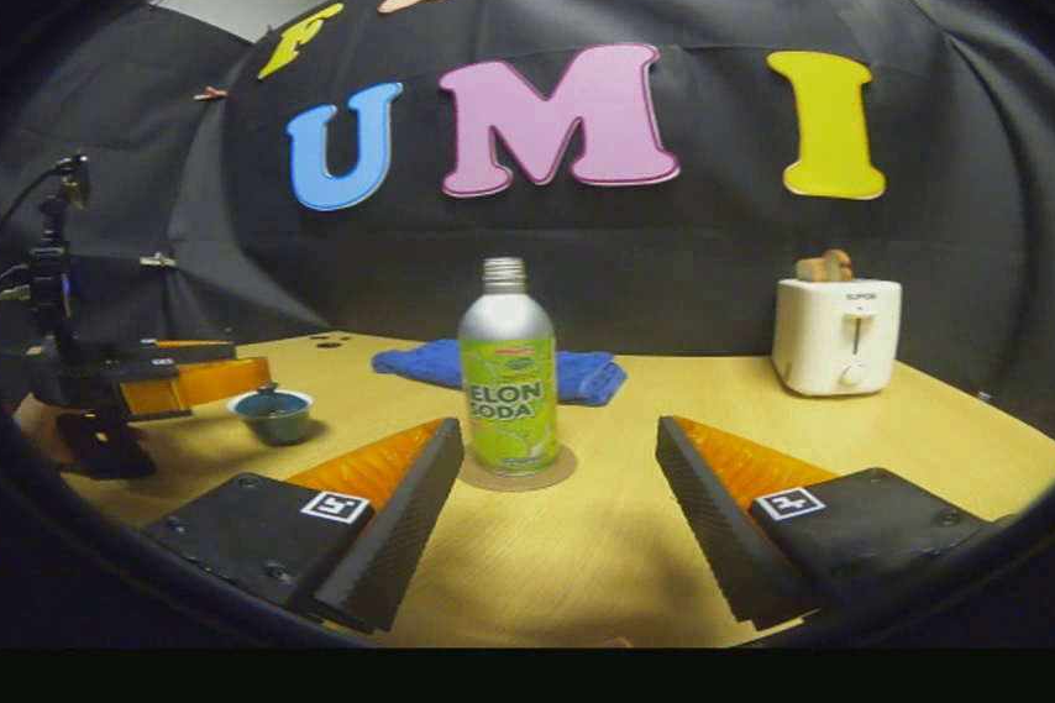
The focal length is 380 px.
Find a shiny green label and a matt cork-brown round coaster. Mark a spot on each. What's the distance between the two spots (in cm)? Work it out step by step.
Shiny green label: at (509, 370), depth: about 24.9 cm
Matt cork-brown round coaster: at (561, 473), depth: about 26.5 cm
Offset in the image plane: about 10.8 cm
Depth offset = 26.5 - 24.9 = 1.6 cm
Distance = sqrt(offset in the image plane^2 + depth offset^2) = sqrt(10.8^2 + 1.6^2) = 10.9 cm
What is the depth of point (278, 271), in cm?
70.8
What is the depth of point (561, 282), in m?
0.63
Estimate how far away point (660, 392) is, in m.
0.45
